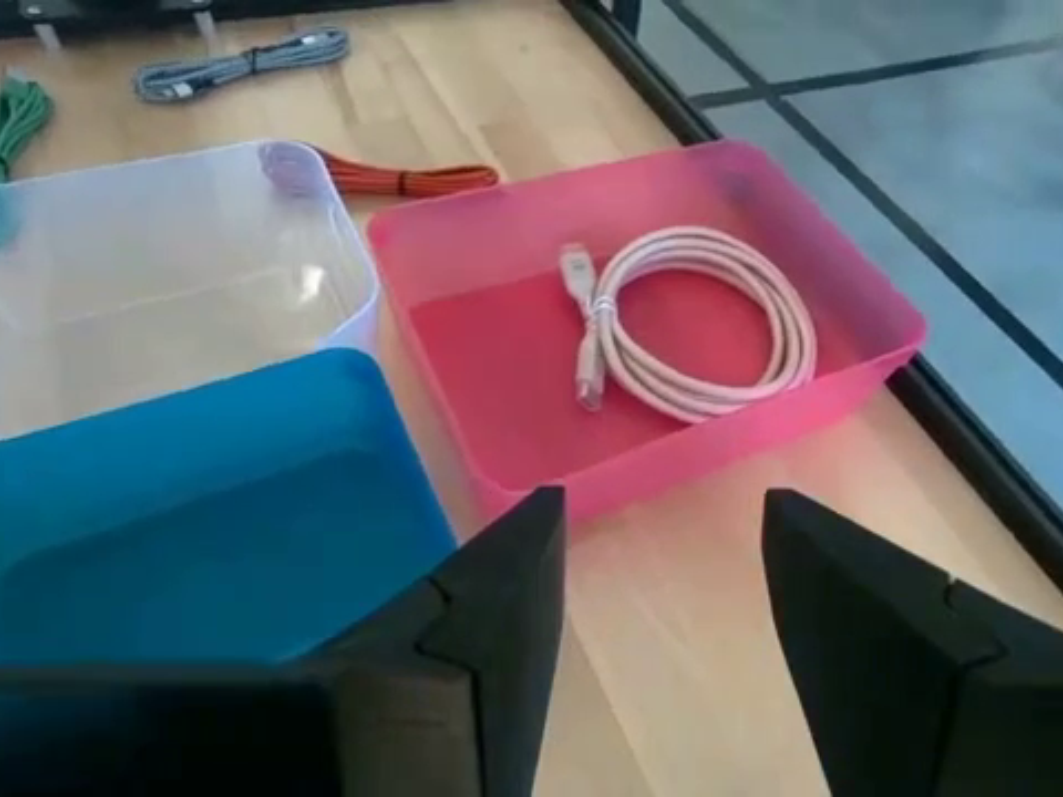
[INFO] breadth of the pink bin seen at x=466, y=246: 25.8 centimeters.
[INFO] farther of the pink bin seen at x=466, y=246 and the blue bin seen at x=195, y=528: The pink bin.
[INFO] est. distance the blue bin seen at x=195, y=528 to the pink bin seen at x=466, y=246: 20.4 centimeters.
